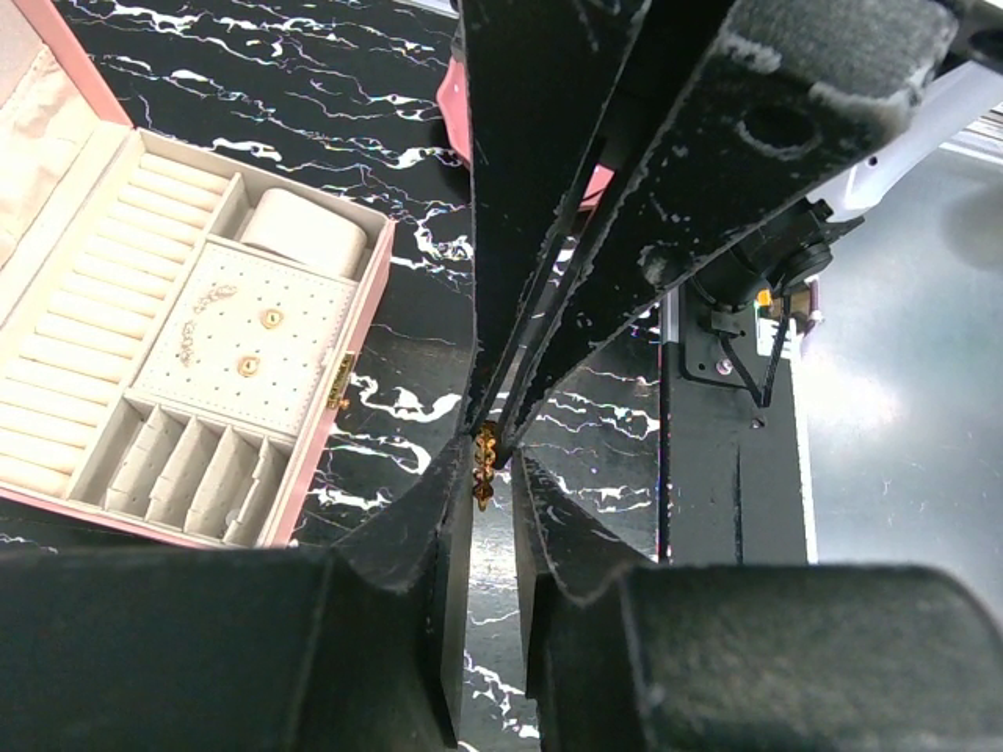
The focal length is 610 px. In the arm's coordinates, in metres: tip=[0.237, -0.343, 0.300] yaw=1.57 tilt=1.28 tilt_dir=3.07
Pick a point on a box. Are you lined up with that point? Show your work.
Box: pixel (190, 293)
Going straight down, the gripper lands at: (401, 575)
Gap right in the image ~ -0.142 m
Gap up in the image ~ 0.148 m
Image right, in the arm's axes = (cos(yaw), sin(yaw)) = (cos(1.57), sin(1.57)) = (0.001, 1.000)
Image up, in the arm's axes = (-sin(yaw), cos(yaw)) = (-1.000, 0.001)
Move = gap right * image right + gap up * image up = -0.142 * (0.001, 1.000) + 0.148 * (-1.000, 0.001) = (-0.148, -0.142) m
Target = tip + move = (0.237, -0.343) + (-0.148, -0.142) = (0.089, -0.485) m
Distance to move = sqrt((-0.148)**2 + (-0.142)**2) = 0.205 m
Lined up (within 0.02 m)? 0.205 >= 0.02, so no
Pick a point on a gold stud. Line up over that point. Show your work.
Gold stud: pixel (248, 364)
Going straight down, the gripper lands at: (401, 575)
Gap right in the image ~ -0.102 m
Gap up in the image ~ 0.106 m
Image right, in the arm's axes = (cos(yaw), sin(yaw)) = (cos(1.57), sin(1.57)) = (0.001, 1.000)
Image up, in the arm's axes = (-sin(yaw), cos(yaw)) = (-1.000, 0.001)
Move = gap right * image right + gap up * image up = -0.102 * (0.001, 1.000) + 0.106 * (-1.000, 0.001) = (-0.106, -0.102) m
Target = tip + move = (0.237, -0.343) + (-0.106, -0.102) = (0.131, -0.445) m
Distance to move = sqrt((-0.106)**2 + (-0.102)**2) = 0.147 m
Lined up to begin with (within 0.02 m)? 0.147 >= 0.02, so no
